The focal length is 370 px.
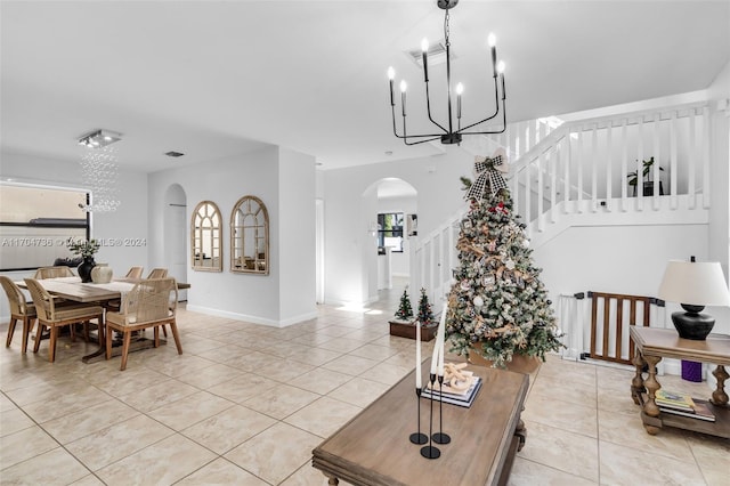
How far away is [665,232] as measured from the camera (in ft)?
11.7

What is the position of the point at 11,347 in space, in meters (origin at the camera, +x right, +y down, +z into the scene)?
(-4.29, 1.27, 4.46)

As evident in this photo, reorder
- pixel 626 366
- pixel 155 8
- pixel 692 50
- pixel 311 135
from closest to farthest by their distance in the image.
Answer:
pixel 155 8, pixel 692 50, pixel 626 366, pixel 311 135

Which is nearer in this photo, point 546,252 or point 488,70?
point 488,70

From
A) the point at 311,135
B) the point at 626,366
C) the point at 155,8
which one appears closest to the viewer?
the point at 155,8

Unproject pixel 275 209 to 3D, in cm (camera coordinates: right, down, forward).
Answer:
(-131, -49, 535)

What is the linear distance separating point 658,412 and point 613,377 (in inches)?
42.3

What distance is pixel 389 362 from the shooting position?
12.9 ft

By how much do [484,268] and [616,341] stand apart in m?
1.73

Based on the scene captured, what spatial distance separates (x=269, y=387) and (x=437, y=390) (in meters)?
1.96

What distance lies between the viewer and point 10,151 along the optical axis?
18.2 feet

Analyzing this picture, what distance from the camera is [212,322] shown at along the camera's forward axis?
5742 mm

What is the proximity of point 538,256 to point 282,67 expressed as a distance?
326 centimetres

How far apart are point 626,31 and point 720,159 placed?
163cm

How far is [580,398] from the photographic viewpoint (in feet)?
9.92

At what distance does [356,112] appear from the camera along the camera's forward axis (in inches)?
155

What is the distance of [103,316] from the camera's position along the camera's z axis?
4.58m

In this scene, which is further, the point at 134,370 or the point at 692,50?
the point at 134,370

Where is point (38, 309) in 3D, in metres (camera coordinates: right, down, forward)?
(-3.60, 0.74, 4.04)

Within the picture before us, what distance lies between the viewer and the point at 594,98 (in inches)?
140

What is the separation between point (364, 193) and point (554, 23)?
4.68m

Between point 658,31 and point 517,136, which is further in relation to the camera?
point 517,136

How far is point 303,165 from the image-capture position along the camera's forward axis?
227 inches
